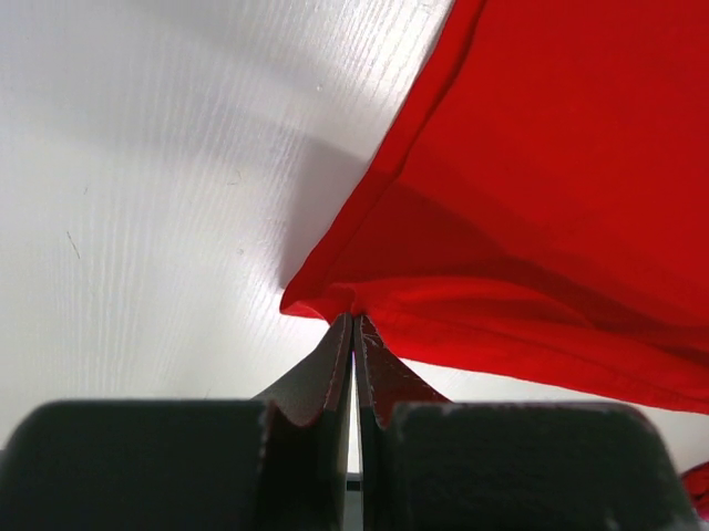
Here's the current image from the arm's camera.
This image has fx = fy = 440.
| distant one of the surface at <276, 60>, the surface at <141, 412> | the surface at <276, 60> |
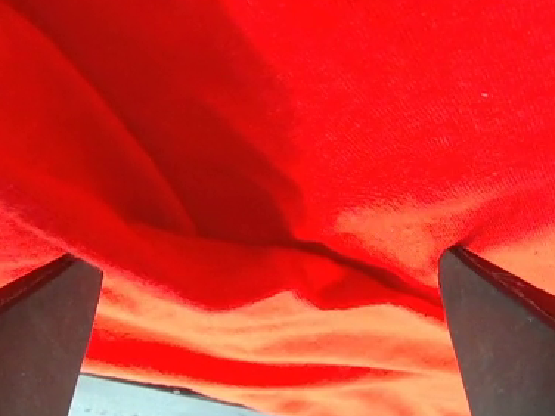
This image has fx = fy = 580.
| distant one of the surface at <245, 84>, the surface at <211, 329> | the surface at <211, 329> |
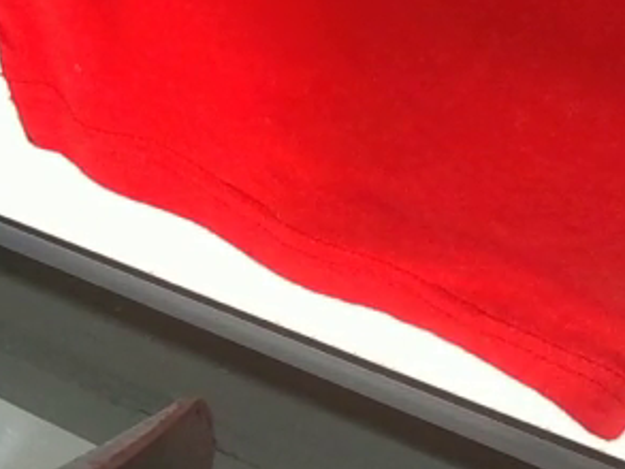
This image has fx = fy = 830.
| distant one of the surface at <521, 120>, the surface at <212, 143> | the surface at <212, 143> |
